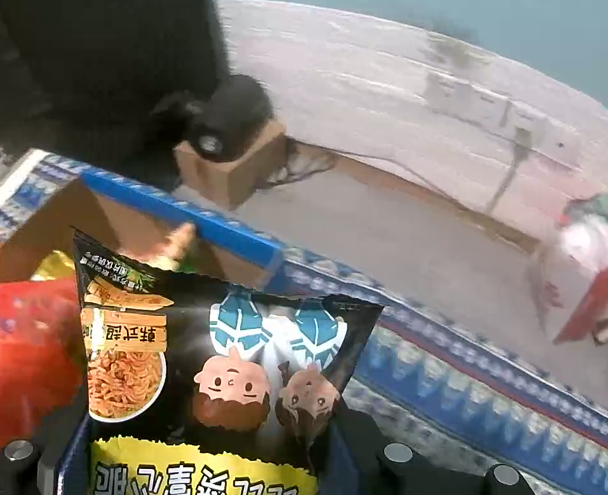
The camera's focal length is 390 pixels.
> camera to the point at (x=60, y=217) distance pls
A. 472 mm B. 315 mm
B
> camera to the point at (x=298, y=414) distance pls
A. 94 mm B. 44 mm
A
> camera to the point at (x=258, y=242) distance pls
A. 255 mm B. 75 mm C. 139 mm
A
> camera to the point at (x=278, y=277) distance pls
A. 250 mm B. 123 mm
A
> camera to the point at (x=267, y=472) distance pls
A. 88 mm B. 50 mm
A
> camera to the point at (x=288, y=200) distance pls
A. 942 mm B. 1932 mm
A
